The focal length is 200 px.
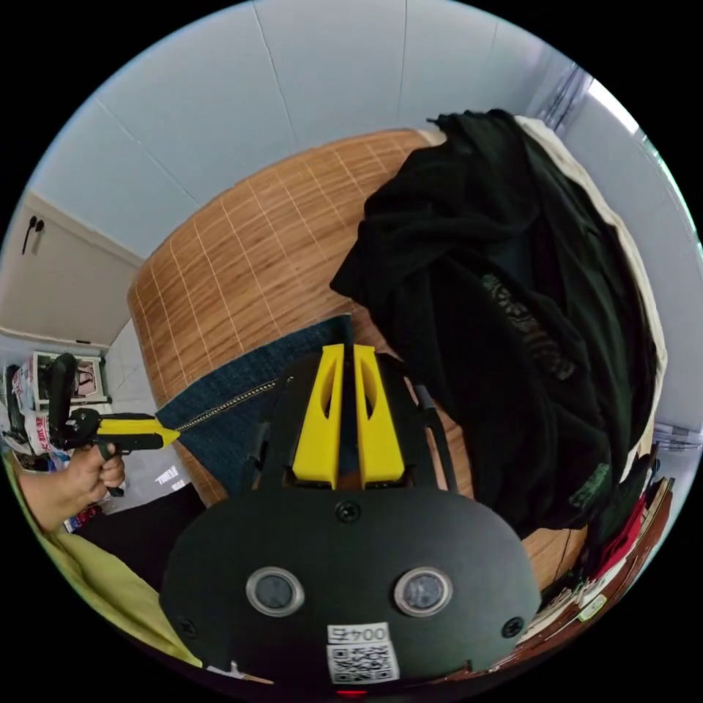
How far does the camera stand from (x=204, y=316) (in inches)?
9.86

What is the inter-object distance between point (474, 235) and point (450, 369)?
6.15 inches

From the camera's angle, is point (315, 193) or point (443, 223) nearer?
point (443, 223)

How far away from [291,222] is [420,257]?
195 mm

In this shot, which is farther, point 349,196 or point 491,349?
point 349,196

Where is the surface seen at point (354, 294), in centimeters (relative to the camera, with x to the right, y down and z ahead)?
(0.0, -7.9, 24.5)

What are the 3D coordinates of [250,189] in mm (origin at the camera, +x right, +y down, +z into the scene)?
(-175, -283, 245)

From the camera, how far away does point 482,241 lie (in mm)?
187

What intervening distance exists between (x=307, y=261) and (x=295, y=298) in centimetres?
5.4

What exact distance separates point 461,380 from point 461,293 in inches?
3.44

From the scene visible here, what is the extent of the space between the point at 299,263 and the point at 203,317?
16.3 cm

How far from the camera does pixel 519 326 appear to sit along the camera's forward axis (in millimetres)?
158

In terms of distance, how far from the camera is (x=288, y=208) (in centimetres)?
25.0

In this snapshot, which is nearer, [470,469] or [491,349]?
[491,349]

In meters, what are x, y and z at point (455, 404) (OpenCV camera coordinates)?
(0.107, 0.049, 0.196)

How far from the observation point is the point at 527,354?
15.1 centimetres

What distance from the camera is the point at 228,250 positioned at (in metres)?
0.25

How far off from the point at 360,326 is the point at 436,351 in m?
0.10

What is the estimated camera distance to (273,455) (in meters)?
0.06

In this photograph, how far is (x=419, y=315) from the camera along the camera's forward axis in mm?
192

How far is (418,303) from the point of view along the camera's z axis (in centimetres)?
19.3
